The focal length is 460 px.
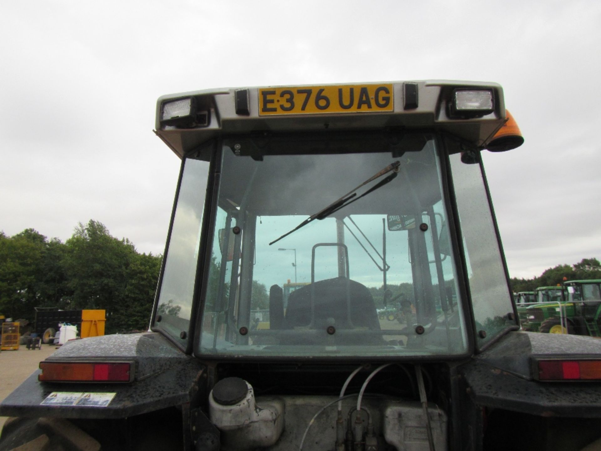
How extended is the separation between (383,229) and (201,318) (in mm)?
979

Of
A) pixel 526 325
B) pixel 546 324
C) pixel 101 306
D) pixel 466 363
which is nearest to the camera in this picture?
pixel 466 363

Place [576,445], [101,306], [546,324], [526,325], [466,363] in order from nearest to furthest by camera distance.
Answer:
1. [576,445]
2. [466,363]
3. [546,324]
4. [526,325]
5. [101,306]

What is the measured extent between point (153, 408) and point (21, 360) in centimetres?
1649

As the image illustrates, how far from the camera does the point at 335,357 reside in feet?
6.59

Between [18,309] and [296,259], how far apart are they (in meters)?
59.9

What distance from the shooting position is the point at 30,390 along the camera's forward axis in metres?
1.85

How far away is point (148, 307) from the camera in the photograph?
4291cm

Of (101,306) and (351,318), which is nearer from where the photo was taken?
(351,318)

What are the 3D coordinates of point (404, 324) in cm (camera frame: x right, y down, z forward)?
(47, 45, 209)

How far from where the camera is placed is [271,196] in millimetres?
2369

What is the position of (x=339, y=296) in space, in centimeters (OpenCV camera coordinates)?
(18, 33, 215)

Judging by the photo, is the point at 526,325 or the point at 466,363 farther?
the point at 526,325

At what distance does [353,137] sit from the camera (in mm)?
2299

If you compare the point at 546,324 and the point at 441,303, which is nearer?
the point at 441,303

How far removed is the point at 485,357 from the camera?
2.02m

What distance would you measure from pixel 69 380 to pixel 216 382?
638 millimetres

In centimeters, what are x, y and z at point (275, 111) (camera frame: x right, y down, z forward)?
(-12, -54, 215)

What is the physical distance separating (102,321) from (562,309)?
16491 mm

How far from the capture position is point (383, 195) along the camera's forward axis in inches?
89.8

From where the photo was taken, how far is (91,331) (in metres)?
17.5

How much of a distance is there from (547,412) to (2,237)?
220ft

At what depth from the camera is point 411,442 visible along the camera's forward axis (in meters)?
1.95
